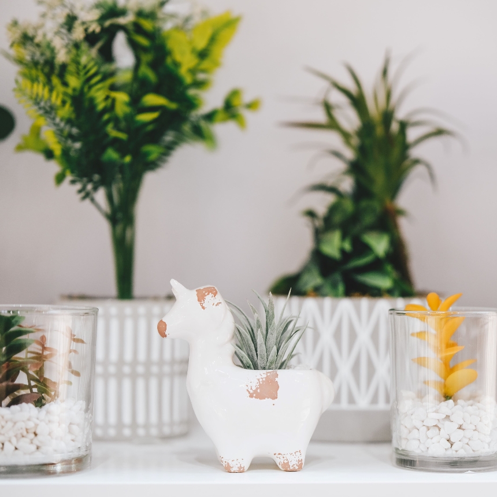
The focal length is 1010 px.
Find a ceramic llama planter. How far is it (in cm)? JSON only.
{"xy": [240, 389], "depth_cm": 61.7}
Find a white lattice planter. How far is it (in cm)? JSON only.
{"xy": [350, 362], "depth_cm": 72.1}
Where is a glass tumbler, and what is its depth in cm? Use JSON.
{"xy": [451, 388], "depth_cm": 63.0}
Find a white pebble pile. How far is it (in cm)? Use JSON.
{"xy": [451, 427], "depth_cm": 62.1}
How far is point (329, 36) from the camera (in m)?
0.853
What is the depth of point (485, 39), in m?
0.856
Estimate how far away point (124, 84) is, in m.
0.735
